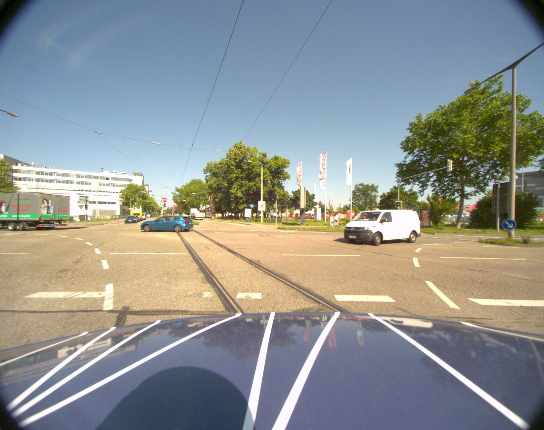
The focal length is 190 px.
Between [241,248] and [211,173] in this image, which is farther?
[211,173]

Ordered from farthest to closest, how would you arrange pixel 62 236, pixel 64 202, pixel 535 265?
pixel 64 202
pixel 62 236
pixel 535 265

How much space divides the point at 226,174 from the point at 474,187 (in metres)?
68.8

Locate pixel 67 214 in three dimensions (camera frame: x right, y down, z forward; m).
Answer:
(-22.12, -0.33, 20.56)

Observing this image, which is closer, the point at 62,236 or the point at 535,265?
the point at 535,265

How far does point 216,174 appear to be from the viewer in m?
72.9

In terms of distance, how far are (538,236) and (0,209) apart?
5094cm

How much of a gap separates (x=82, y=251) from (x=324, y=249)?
1113cm

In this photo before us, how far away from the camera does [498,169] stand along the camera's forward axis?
62.7 ft

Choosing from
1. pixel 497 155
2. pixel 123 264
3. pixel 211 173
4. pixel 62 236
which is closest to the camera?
pixel 123 264

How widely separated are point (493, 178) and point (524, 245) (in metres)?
14.9

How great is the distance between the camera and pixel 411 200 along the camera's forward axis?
32.1 m

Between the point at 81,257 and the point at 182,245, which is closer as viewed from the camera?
the point at 81,257

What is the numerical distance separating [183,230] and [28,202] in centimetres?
1656

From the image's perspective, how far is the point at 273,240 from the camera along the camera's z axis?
12.7 metres

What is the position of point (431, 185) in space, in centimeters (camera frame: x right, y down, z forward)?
(1807, -356, 2178)

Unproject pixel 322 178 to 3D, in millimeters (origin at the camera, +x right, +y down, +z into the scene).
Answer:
(8073, -6245, 31258)

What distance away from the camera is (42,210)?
18258 mm

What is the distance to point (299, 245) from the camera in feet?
37.4

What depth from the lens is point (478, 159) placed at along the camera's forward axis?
58.2ft

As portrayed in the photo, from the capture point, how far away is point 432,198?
27.5 meters

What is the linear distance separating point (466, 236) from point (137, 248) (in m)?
25.5

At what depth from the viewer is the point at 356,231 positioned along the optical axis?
1092 centimetres
